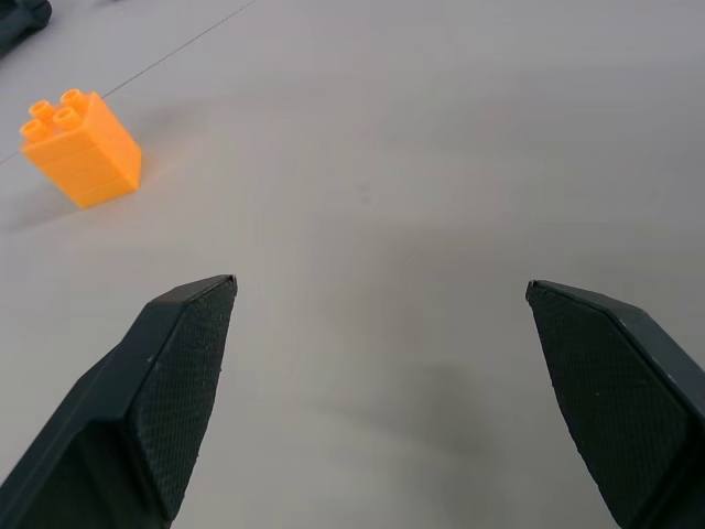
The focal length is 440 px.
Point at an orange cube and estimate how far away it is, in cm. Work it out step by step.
Position in the image: (77, 142)
Endpoints: (48, 176), (117, 121)
Apparent span = sqrt((117 - 48)**2 + (176 - 121)**2) = 88 px
Physical span ~ 4.4 cm
Distance = focal length * physical span / apparent span = 440 * 4.4 / 88 = 22.0 cm
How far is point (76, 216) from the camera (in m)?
0.232
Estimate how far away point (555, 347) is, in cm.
8.8
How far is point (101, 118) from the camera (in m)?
0.216
